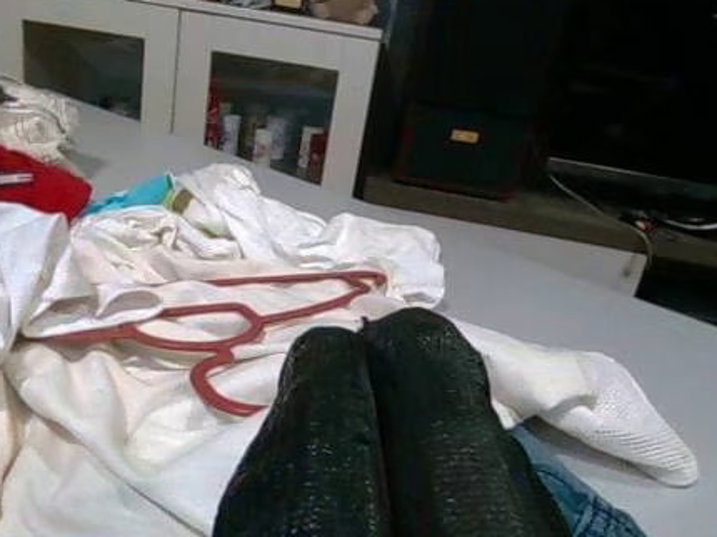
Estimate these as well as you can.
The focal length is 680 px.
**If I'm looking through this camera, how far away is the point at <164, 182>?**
61.2 cm

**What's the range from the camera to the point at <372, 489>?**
6.3 cm

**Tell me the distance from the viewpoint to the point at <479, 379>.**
8.6 cm

